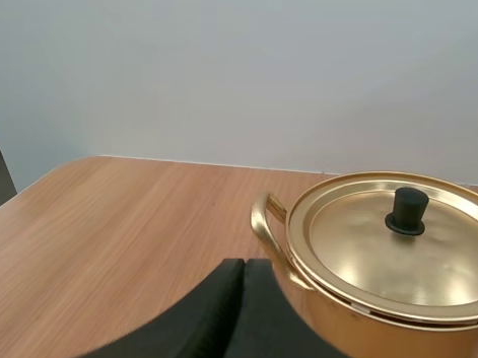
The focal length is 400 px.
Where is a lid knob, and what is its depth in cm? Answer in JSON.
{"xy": [405, 220], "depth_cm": 26.0}
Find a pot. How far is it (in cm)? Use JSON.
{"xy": [405, 263], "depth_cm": 23.9}
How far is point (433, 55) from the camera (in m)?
0.420
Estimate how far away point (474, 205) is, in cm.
29.9
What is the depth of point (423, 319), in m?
0.201
